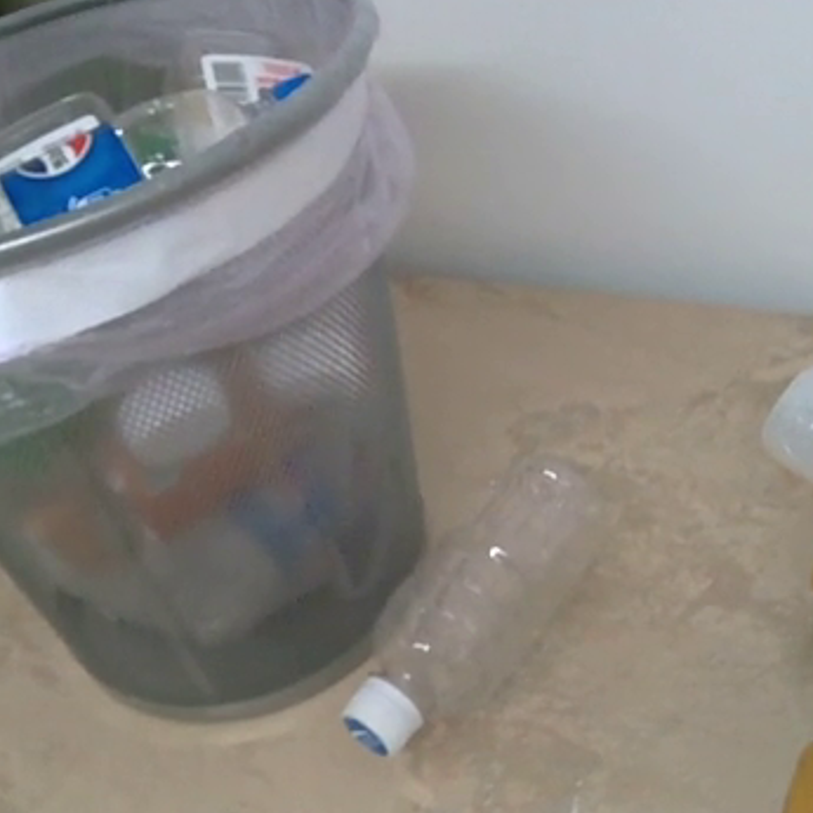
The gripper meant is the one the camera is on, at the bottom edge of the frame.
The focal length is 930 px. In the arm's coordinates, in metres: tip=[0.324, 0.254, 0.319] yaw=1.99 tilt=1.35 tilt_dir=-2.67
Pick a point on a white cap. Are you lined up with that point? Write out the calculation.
White cap: pixel (382, 715)
Where the gripper would land if lowered vertically: below the image
Offset right in the image ≈ -0.037 m
Offset up in the image ≈ 0.181 m
Image right, in the arm's axes = (cos(yaw), sin(yaw)) = (cos(1.99), sin(1.99)) = (-0.407, 0.913)
Image up, in the arm's axes = (-sin(yaw), cos(yaw)) = (-0.913, -0.407)
Move = offset right · image right + offset up · image up = -0.037 · (-0.407, 0.913) + 0.181 · (-0.913, -0.407) = (-0.150, -0.107) m
Target = tip + move = (0.324, 0.254) + (-0.150, -0.107) = (0.174, 0.147) m
Distance to move = √((-0.150)² + (-0.107)²) = 0.184 m
Lined up (within 0.02 m)? 0.184 ≥ 0.02, so no
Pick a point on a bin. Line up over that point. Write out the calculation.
Bin: pixel (166, 470)
Where the gripper would land if lowered vertically: below the image
Offset right in the image ≈ -0.089 m
Offset up in the image ≈ 0.204 m
Image right, in the arm's axes = (cos(yaw), sin(yaw)) = (cos(1.99), sin(1.99)) = (-0.407, 0.913)
Image up, in the arm's axes = (-sin(yaw), cos(yaw)) = (-0.913, -0.407)
Move = offset right · image right + offset up · image up = -0.089 · (-0.407, 0.913) + 0.204 · (-0.913, -0.407) = (-0.150, -0.164) m
Target = tip + move = (0.324, 0.254) + (-0.150, -0.164) = (0.174, 0.090) m
Distance to move = √((-0.150)² + (-0.164)²) = 0.222 m
Lined up before the move (within 0.02 m)? 0.222 ≥ 0.02, so no
